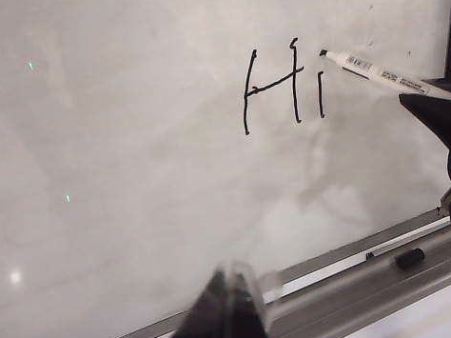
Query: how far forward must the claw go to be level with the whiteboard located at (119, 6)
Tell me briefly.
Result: Around 0.239 m to go.
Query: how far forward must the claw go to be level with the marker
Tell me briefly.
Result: Around 0.241 m to go.
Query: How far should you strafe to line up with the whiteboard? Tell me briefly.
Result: From here, 0.098 m left.
